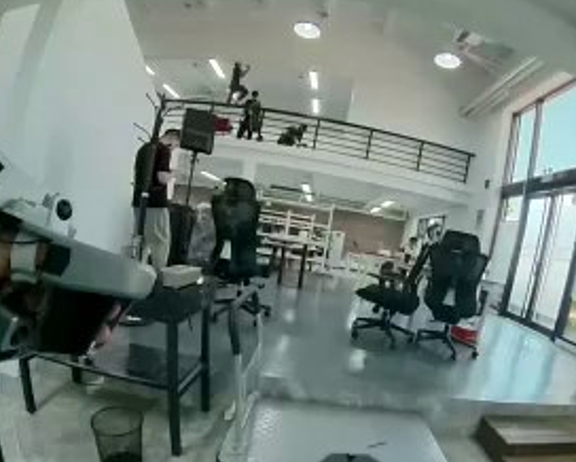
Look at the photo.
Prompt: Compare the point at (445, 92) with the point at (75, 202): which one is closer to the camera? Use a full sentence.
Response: Of the two, the point at (445, 92) and the point at (75, 202), the one nearest the camera is the point at (75, 202).

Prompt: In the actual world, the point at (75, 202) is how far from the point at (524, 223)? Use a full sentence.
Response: The point at (75, 202) and the point at (524, 223) sit about 6.8 m from each other.

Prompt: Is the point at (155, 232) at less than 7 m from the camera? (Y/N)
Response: Y

